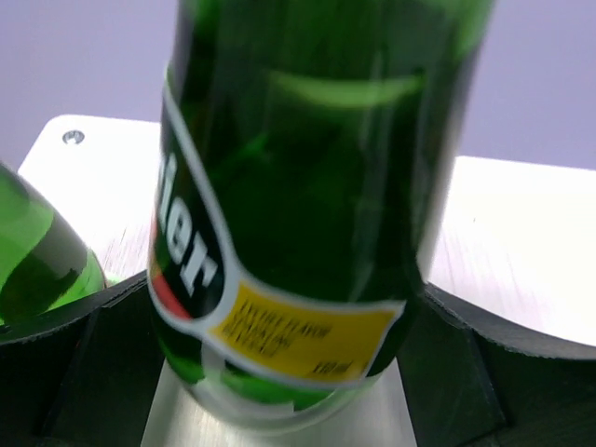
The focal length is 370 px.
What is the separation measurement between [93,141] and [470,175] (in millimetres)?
231

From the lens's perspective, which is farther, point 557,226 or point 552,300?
point 557,226

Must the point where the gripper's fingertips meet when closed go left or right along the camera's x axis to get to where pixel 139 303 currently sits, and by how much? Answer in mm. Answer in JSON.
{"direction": "left", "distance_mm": 42}

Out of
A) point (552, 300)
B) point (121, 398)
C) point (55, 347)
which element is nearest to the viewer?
point (55, 347)

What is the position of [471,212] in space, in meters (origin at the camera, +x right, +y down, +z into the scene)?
(0.103, -0.008, 0.214)

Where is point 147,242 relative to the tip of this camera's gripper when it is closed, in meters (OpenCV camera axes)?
(-0.069, -0.009, 0.033)

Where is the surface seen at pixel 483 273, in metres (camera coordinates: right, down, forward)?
(0.100, 0.025, 0.193)

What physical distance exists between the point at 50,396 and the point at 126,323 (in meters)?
0.03

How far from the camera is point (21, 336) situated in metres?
0.07

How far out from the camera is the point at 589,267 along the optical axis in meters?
0.20

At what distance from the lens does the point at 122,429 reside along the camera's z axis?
0.10 m

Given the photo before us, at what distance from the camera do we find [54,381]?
72 millimetres

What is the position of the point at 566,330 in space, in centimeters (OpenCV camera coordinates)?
(13.5, 5.2, 18.0)

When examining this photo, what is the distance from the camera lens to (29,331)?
74 mm

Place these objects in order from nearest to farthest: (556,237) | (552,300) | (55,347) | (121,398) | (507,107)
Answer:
(55,347) < (121,398) < (552,300) < (556,237) < (507,107)

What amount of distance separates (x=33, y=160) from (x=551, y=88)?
408mm

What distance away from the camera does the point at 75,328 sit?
0.08 meters

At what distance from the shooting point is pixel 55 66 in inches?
14.59

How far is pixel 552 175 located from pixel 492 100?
13.5cm

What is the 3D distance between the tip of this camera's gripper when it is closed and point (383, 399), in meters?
0.07

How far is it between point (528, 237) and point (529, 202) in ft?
0.09

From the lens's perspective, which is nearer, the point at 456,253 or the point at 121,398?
the point at 121,398

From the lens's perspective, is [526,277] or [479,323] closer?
[479,323]

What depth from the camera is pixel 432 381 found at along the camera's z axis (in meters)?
0.10

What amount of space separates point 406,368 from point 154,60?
14.01 inches

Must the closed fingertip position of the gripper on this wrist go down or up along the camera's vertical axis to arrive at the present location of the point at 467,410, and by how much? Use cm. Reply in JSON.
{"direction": "down", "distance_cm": 2.2}

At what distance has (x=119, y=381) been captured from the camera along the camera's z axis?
0.10 metres
